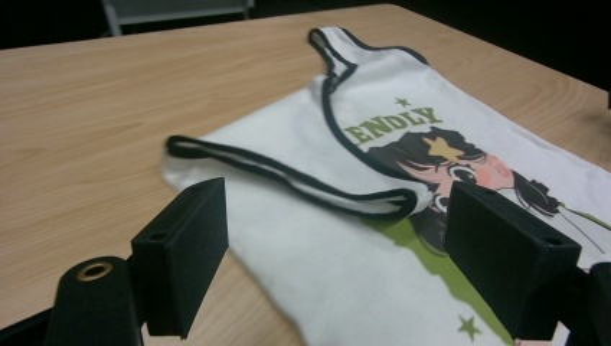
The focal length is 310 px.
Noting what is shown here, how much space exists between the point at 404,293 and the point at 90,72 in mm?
358

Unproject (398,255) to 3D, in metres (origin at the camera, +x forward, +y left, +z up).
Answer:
(0.197, -0.059, -0.052)

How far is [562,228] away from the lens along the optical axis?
23.3 centimetres

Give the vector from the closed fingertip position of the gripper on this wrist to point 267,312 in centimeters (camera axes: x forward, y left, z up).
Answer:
(5.3, 3.0, -6.7)

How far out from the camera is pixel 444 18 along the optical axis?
669 millimetres

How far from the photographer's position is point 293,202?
21.8cm

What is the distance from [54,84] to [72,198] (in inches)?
6.46

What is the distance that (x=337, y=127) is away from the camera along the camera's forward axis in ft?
0.93

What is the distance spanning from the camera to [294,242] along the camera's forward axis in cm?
19.5

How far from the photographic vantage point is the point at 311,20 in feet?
1.69

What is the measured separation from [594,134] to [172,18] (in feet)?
6.29

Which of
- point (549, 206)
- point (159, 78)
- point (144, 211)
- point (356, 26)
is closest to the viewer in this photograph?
point (144, 211)

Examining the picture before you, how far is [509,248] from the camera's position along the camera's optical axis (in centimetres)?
7.3

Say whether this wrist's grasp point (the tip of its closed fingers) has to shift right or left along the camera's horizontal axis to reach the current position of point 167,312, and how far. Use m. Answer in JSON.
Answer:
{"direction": "left", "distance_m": 0.039}

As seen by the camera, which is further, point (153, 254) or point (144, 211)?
point (144, 211)

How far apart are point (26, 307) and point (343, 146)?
0.23 metres

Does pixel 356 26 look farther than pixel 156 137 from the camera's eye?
Yes

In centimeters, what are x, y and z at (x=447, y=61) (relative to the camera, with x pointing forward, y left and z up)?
(45.5, -20.7, 16.4)

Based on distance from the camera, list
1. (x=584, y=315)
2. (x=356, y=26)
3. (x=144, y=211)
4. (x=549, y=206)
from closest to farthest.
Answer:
(x=584, y=315), (x=144, y=211), (x=549, y=206), (x=356, y=26)

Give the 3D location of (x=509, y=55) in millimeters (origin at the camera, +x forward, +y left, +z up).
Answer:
(506, -332, 192)

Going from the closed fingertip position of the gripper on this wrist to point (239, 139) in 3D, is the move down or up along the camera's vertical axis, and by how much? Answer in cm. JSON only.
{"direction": "up", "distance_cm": 3.5}

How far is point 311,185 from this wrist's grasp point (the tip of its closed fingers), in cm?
11.5

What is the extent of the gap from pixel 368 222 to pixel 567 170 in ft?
0.70

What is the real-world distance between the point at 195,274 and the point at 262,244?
0.12 m

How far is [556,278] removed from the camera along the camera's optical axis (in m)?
0.07

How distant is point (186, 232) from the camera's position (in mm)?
71

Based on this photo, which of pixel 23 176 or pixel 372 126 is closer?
pixel 23 176
